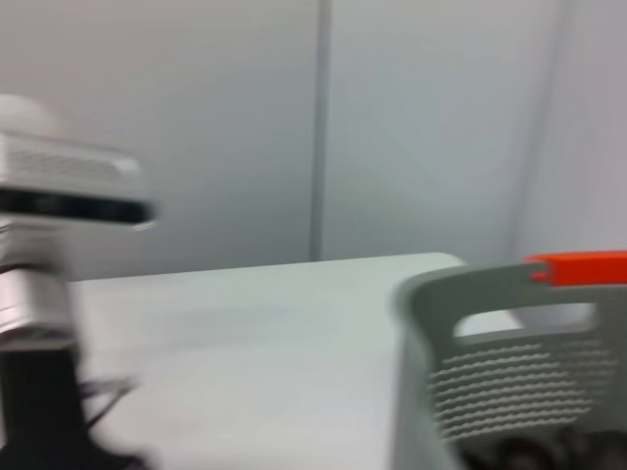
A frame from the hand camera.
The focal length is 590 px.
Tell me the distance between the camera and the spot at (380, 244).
87.4 cm, roughly.

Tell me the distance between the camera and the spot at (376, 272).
74.1 cm, roughly.

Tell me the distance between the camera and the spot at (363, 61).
73.5 cm, roughly.

